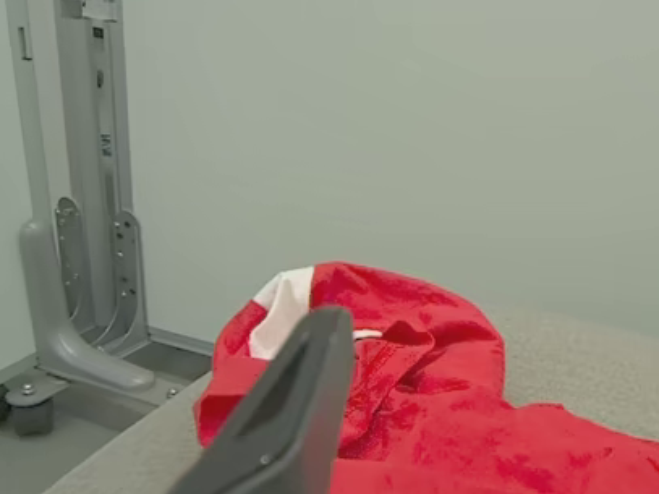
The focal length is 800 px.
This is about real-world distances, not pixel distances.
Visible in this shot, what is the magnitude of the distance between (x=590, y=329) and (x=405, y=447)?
0.229m

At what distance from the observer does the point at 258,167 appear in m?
0.999

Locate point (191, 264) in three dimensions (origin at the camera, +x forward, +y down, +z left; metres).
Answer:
(1.096, 0.024, 0.176)

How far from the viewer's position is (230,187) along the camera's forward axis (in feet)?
3.368

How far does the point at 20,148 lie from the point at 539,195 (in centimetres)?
59.4

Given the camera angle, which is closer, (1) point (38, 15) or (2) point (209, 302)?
(1) point (38, 15)

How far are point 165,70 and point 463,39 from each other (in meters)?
0.385

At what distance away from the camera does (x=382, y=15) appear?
2.827 ft

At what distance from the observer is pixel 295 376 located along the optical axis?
9.3 centimetres

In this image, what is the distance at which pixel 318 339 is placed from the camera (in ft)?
0.319

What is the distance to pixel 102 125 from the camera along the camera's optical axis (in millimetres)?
1074

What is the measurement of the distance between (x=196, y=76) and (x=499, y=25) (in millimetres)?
382

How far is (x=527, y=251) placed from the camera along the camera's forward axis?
0.858 metres

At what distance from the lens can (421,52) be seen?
85.1 cm

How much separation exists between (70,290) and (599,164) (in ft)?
2.314

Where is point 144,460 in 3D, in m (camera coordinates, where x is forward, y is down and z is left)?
(0.409, 0.106, 0.090)

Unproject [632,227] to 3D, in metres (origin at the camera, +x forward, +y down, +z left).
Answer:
(0.790, -0.022, -0.316)

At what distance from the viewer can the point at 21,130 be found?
0.986m

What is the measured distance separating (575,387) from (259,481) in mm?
391
